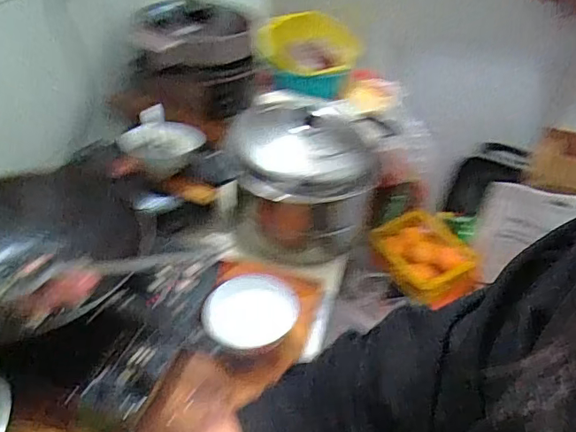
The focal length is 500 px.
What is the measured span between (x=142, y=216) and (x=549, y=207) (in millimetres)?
1120

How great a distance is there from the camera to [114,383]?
0.62m

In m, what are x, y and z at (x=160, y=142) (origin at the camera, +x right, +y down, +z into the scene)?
(-0.245, -0.142, 0.963)

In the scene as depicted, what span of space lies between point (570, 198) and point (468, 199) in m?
0.41

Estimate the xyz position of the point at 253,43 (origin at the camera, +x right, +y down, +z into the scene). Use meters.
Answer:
(-0.078, -0.390, 1.136)

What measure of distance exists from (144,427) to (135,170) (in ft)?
1.53

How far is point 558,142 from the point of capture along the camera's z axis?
1408 millimetres

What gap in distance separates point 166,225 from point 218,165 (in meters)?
0.17

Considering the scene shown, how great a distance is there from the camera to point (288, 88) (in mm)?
1389

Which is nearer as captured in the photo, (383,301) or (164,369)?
(164,369)

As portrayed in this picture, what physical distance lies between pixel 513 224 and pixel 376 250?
16.74 inches

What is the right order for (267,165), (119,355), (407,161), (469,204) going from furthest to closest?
1. (469,204)
2. (407,161)
3. (267,165)
4. (119,355)

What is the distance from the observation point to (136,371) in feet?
2.10

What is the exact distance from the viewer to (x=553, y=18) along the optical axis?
4.374 feet

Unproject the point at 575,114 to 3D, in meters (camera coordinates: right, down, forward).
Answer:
(0.790, -0.278, 1.378)

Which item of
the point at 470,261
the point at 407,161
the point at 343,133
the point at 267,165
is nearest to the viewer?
the point at 267,165

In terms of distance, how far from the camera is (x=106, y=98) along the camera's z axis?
1.11m

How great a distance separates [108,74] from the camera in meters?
1.04

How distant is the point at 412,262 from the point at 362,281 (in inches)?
6.93

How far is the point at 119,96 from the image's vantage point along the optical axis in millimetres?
1103

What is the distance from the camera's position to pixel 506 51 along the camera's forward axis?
1.40m

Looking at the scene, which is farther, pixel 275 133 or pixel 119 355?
pixel 275 133

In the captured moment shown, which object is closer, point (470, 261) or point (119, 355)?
point (119, 355)
